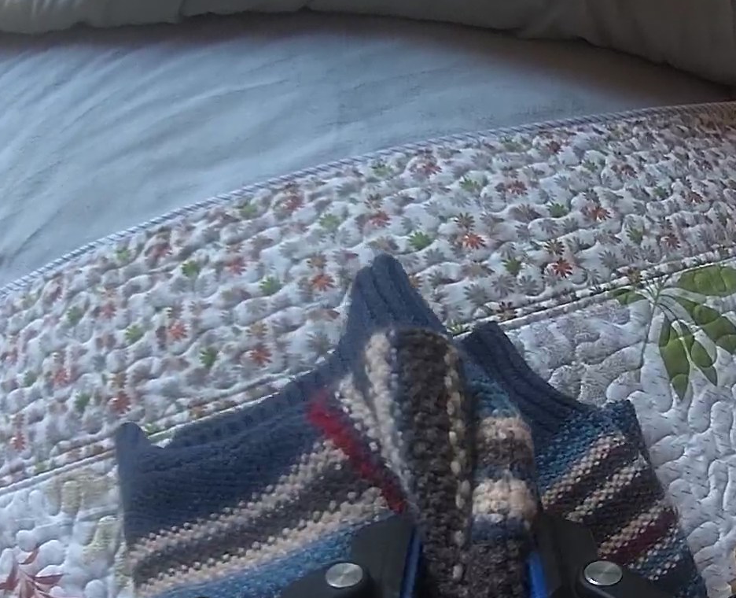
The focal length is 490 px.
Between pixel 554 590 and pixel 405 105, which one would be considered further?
pixel 405 105

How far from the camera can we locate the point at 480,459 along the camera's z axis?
3.92 inches

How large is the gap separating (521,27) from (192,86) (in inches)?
12.63

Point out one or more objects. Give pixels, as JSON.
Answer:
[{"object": "plain blue sheet", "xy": [78, 136]}, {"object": "striped knit sweater", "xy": [284, 515]}]

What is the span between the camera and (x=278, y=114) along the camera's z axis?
38.4 centimetres

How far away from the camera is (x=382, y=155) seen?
0.351 m

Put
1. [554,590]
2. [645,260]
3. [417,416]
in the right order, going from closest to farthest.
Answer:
[554,590], [417,416], [645,260]

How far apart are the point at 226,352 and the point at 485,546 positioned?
0.774 feet

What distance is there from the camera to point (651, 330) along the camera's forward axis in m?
0.283

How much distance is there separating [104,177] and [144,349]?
0.179 metres

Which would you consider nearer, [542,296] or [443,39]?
[542,296]

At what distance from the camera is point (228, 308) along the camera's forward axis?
1.000 ft

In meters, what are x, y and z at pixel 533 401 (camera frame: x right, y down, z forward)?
(0.089, 0.056, 0.247)

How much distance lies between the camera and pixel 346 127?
0.370m

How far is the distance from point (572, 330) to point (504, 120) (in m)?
0.186

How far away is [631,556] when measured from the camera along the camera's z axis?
0.194 meters

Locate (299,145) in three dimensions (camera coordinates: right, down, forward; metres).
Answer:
(-0.057, -0.120, 0.365)

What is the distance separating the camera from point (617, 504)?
0.208 m
